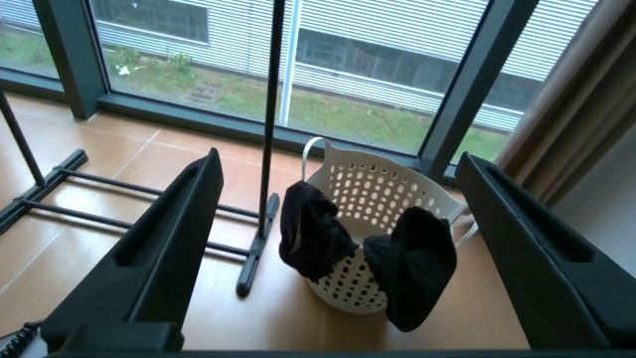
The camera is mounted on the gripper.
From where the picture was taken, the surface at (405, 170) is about 100 cm away.
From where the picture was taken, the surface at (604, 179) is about 105 cm away.
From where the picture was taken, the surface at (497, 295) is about 105 cm away.
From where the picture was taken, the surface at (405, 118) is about 142 cm away.
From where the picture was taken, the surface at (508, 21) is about 100 cm away.
